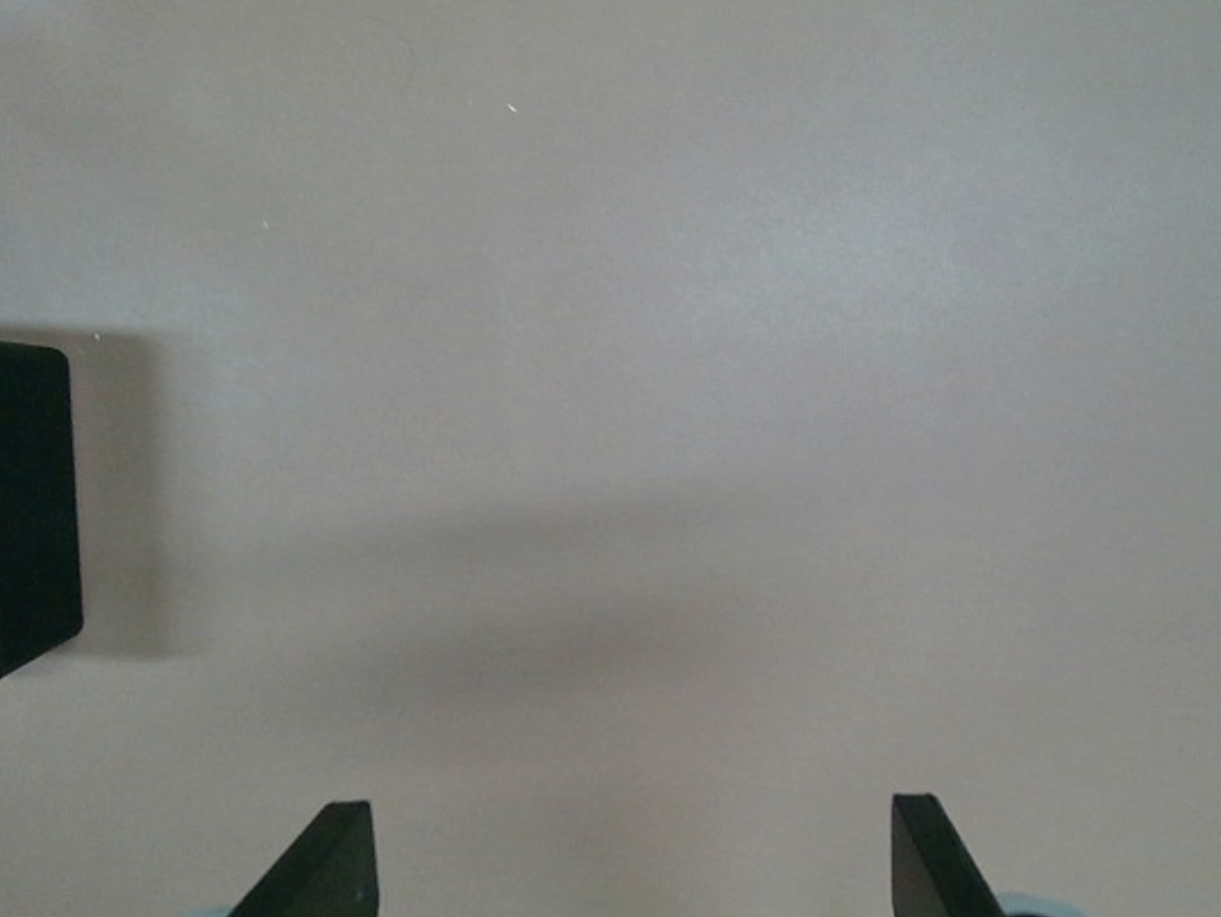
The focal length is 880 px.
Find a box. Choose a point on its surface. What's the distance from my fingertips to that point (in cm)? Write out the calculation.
Where the fingertips would meet: at (635, 813), depth ≈ 16.4 cm
Box: at (12, 514), depth ≈ 58.7 cm
Forward = object depth - fingertip depth = 58.7 - 16.4 = 42.3 cm
Right of the fingertips ≈ -44.9 cm
Down from the fingertips ≈ -4.6 cm
Straight-line distance = √(forward² + right² + down²) = √(42.3² + (-44.9)² + (-4.6)²) = 61.9 cm
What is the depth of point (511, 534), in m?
0.66
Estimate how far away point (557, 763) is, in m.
0.68
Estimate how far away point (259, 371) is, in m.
0.65
